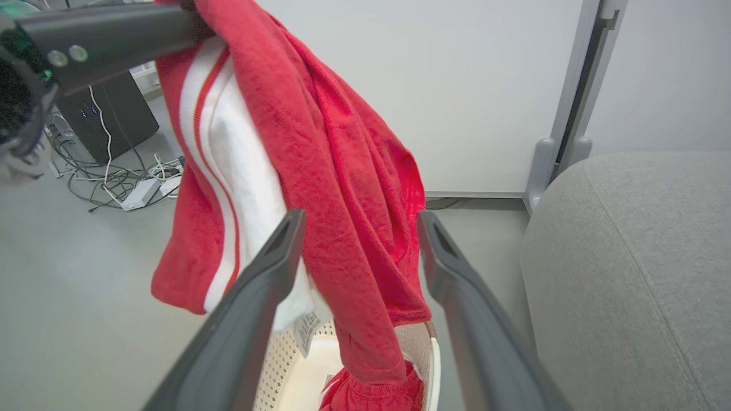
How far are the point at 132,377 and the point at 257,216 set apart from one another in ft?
2.426

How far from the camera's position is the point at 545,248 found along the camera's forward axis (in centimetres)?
41.2

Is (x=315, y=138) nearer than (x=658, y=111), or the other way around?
(x=315, y=138)

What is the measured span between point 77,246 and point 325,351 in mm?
1049

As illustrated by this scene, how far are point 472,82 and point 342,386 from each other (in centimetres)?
64.9

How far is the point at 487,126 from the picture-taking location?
2.186ft

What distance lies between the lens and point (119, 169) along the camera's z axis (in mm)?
1445

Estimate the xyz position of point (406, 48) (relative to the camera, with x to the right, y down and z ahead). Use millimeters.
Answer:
(95, -336, 600)

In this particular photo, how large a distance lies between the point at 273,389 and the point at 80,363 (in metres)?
0.515

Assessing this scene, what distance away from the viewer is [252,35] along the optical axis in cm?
10.3

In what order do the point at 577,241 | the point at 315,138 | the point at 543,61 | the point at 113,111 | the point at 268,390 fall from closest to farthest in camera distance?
the point at 315,138
the point at 577,241
the point at 268,390
the point at 543,61
the point at 113,111

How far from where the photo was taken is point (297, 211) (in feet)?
0.336

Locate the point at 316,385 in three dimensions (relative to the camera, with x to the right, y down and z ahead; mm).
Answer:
(-86, 337, 506)

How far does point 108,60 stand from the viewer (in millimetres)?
91

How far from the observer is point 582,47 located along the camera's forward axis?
52.9 cm

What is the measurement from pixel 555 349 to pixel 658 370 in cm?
14.9

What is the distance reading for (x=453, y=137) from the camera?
700 millimetres

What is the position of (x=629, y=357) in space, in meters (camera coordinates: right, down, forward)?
(0.225, 0.130, 0.222)

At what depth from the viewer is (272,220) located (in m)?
0.114

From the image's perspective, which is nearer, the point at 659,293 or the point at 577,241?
the point at 659,293

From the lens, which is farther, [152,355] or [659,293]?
[152,355]

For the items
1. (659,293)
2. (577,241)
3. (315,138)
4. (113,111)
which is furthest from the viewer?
(113,111)

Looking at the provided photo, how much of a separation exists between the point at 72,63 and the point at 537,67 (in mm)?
708
